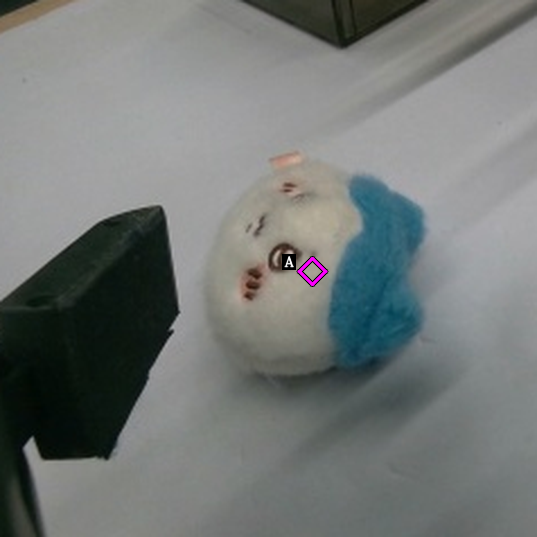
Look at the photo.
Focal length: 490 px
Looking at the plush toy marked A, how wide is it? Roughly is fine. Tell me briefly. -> Approximately 0.05m.
